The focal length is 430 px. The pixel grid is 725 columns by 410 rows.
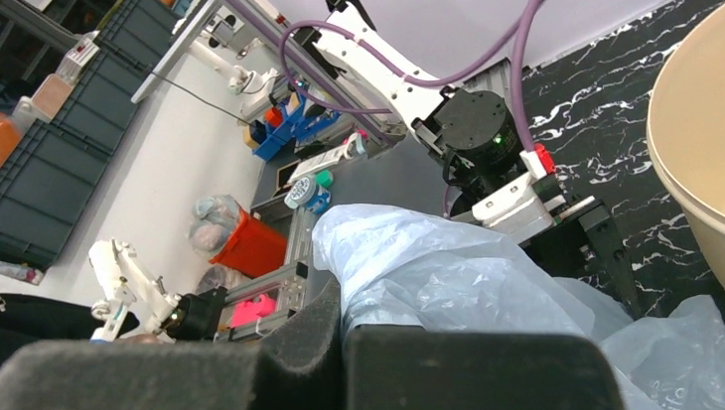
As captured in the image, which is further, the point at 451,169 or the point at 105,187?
the point at 105,187

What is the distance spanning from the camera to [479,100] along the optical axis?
1.207 ft

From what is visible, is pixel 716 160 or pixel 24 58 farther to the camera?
pixel 24 58

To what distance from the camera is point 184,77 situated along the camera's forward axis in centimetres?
276.5

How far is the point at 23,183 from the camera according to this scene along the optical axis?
188.9cm

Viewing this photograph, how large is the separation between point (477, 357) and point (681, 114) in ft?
1.29

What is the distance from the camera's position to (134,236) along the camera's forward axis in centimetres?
223.4

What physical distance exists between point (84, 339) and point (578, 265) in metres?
1.16

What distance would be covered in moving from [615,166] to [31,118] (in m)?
2.41

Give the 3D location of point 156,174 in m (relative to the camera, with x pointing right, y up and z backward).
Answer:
(-1.142, 0.169, -2.435)

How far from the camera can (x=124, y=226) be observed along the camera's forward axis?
7.265ft

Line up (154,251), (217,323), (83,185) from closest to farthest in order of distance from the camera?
(217,323) → (83,185) → (154,251)

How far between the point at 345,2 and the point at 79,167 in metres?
2.04

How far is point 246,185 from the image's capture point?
2845 mm

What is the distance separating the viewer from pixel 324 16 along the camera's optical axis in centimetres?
77.7

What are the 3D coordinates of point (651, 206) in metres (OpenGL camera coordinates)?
(0.356, -0.002, -0.513)

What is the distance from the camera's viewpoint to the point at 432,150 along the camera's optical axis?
470 mm
